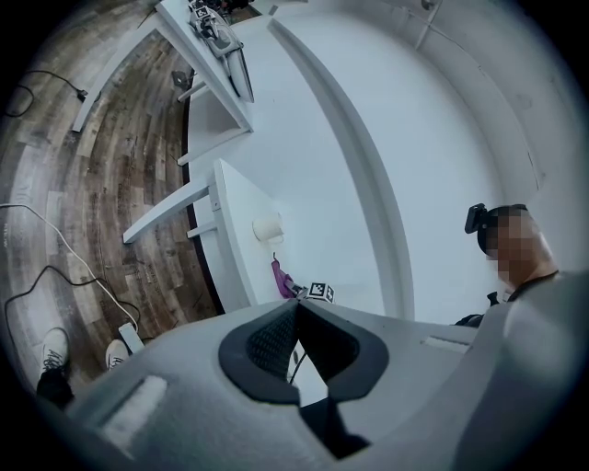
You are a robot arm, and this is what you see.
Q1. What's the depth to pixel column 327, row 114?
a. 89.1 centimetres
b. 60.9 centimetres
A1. a

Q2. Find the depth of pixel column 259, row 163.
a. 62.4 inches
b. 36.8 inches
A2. b

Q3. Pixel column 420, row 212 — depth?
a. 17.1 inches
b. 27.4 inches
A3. b

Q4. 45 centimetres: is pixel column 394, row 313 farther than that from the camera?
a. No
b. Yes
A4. b

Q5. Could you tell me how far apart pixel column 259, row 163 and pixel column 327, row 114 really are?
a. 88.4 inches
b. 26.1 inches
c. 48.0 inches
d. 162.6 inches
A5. b

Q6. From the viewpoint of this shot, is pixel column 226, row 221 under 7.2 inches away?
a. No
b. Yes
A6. a

